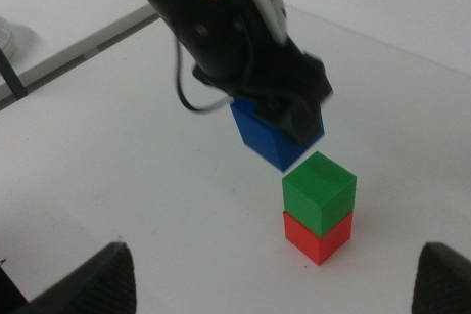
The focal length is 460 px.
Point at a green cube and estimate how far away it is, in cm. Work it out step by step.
Location: (318, 184)
Edge pixels: (297, 219), (339, 167)
Size in pixels = √((339 - 297)² + (219 - 167)²) = 67 px
Physical size ≈ 6.7 cm
Depth = focal length × physical size / size in pixels = 460 × 6.7 / 67 = 46.0 cm
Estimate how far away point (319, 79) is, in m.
0.28
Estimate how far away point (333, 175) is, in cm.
43.2
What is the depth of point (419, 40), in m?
0.68
